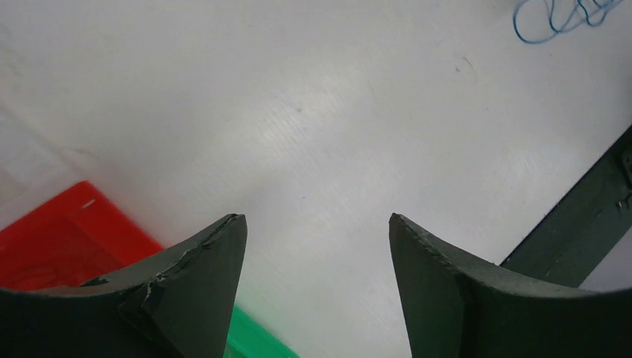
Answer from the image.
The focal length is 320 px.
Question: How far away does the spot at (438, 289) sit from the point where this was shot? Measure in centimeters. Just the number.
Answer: 8.7

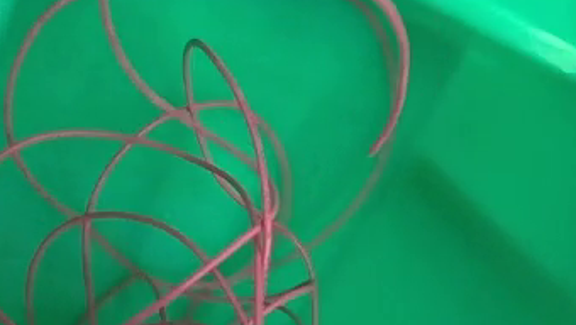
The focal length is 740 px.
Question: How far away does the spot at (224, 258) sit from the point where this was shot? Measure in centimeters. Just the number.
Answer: 17.8

